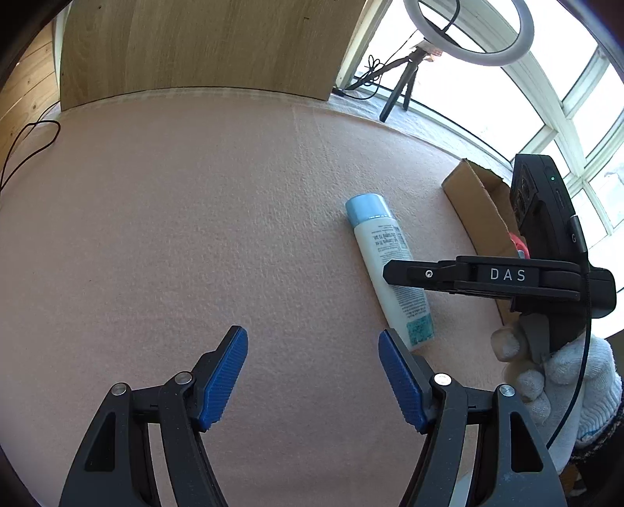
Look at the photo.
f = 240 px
Comparing pixel (403, 394) with pixel (338, 381), the nearer to the camera is pixel (403, 394).
The real-world distance between pixel (285, 131) and pixel (122, 236) is approximately 22.7 cm.
The depth at pixel (122, 236) is 14.8 cm.
For pixel (181, 277) versus pixel (285, 131), the deeper object is pixel (285, 131).
Pixel (218, 172) is more remote from the camera than pixel (426, 379) by 13.4 cm.
